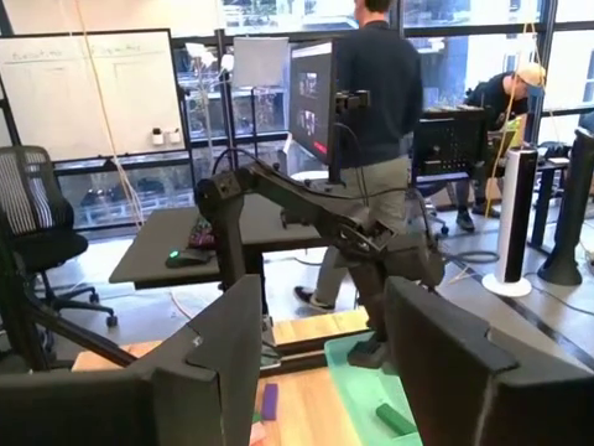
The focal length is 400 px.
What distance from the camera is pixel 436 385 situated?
0.254 ft

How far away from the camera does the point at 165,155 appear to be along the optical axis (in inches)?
128.40

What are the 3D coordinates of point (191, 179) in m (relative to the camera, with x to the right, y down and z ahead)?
(-0.908, -0.378, 3.442)

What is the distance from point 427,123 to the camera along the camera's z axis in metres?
2.278

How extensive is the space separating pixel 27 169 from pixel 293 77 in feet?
6.432

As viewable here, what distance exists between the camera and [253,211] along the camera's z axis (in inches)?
53.36

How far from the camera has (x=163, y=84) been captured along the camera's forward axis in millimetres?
3039

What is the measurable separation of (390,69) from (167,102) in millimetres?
1982

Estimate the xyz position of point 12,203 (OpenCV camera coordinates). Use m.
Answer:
(-1.731, -0.117, 2.419)

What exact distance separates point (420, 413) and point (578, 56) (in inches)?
200.08

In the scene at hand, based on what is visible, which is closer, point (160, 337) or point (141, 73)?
point (160, 337)

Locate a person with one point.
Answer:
(375, 112)

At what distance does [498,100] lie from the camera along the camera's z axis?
324.4cm

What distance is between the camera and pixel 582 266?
2.868 m

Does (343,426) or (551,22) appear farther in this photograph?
(551,22)

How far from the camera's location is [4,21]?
9.005 feet

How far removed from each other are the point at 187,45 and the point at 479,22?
8.524ft

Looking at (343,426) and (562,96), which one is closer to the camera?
(343,426)
